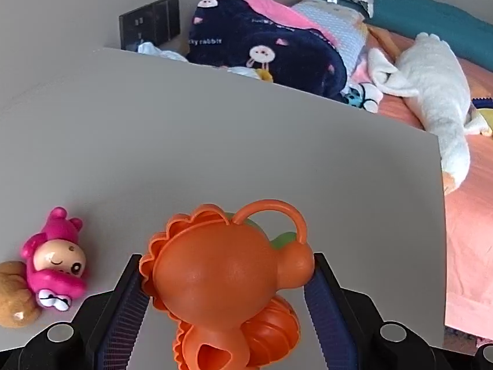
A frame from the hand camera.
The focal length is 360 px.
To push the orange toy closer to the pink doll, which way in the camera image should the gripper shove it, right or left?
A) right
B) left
B) left
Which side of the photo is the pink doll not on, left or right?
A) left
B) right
B) right
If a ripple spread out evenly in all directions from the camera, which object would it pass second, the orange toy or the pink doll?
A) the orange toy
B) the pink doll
B) the pink doll
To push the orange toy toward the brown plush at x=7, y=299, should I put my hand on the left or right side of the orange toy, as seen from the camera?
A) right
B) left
A) right
